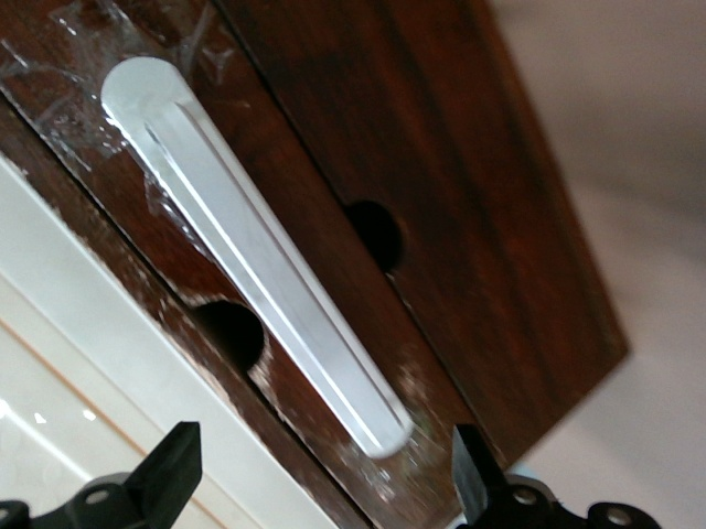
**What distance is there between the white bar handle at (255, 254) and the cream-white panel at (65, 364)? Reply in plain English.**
Roughly 9.5 cm.

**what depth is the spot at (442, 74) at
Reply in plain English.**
Approximately 20.8 cm.

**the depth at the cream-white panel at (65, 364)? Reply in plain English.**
Approximately 18.2 cm.

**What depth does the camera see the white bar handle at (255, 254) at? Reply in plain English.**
About 18.0 cm from the camera.

